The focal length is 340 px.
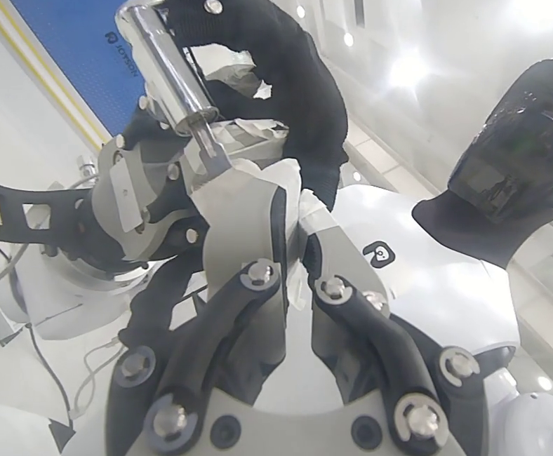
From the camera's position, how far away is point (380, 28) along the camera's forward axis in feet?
17.125

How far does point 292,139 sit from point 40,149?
2.592m

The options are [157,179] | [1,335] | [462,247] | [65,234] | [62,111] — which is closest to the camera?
[157,179]

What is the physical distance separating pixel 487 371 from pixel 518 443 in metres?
0.069

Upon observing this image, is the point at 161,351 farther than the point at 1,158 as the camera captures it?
No

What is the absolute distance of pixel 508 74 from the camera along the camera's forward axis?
3984 millimetres

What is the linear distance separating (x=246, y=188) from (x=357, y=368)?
64 mm

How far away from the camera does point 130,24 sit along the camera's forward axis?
120 mm

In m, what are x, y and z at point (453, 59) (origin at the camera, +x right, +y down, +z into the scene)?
(2.587, -2.458, 4.498)

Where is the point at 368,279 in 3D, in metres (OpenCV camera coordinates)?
(0.027, 0.015, 0.098)

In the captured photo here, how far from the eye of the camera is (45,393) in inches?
51.58

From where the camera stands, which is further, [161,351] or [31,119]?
[31,119]

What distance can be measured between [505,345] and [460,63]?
5365 millimetres

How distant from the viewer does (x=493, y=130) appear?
15.95 inches

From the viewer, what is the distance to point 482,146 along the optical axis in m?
0.418

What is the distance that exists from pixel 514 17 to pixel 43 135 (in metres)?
5.009

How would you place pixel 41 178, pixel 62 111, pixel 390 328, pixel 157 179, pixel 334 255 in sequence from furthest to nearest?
pixel 62 111, pixel 41 178, pixel 157 179, pixel 334 255, pixel 390 328

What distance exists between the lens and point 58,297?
0.246 metres

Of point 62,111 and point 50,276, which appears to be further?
point 62,111

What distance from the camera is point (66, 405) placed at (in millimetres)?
1369

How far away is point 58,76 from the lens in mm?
2587

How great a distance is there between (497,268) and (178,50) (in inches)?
17.71

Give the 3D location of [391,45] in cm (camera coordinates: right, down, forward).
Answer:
(193.0, -304.9, 524.2)
